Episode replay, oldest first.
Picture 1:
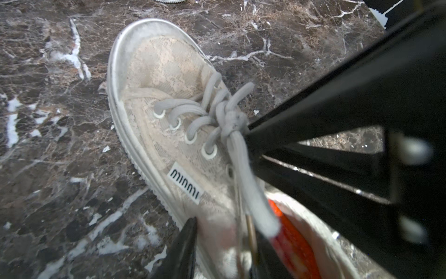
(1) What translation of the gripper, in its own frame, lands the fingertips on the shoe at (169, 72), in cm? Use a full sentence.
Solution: Measured from the fingertips in the gripper frame, the shoe at (169, 72) lies 4.2 centimeters left, 7.3 centimeters up and 7.8 centimeters forward.
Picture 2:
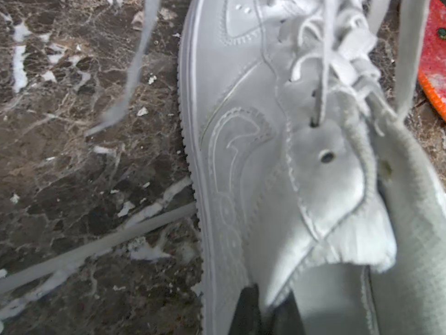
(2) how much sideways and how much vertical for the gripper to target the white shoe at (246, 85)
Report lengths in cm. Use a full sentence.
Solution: For a straight-on approach to the white shoe at (246, 85), shift the end effector 0.6 centimeters left and 4.0 centimeters up.
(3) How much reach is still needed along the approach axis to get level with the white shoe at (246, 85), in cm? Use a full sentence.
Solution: Measured along the approach axis, the fingertips are short of the white shoe at (246, 85) by 6.9 centimeters.
